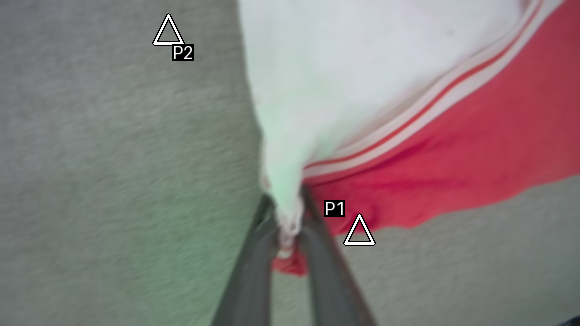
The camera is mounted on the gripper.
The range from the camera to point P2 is 8.8 cm.
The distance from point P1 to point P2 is 11.7 cm.
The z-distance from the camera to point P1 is 10.2 cm.
